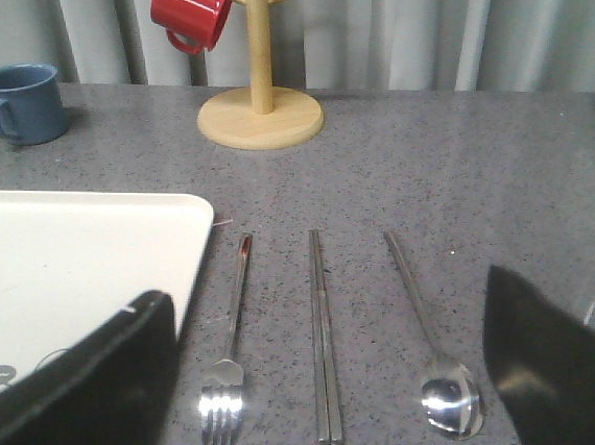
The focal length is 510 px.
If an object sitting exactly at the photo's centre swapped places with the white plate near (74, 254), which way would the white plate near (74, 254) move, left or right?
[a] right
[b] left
[a] right
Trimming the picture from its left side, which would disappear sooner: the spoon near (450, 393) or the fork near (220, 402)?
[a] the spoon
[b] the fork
[b] the fork
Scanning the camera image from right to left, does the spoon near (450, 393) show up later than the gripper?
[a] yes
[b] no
[b] no
